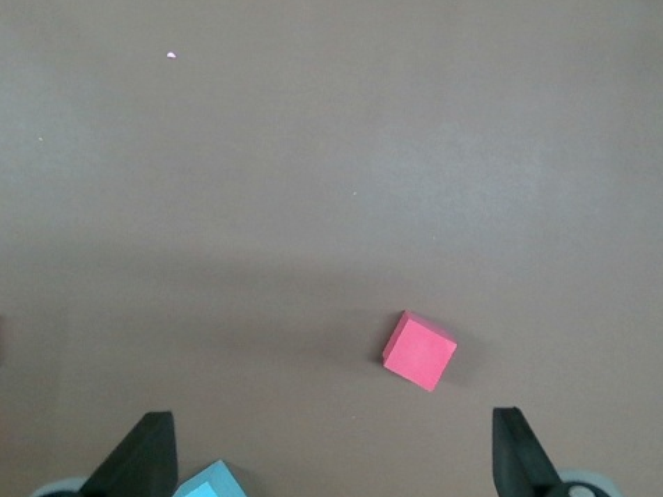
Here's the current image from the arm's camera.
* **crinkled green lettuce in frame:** Nope
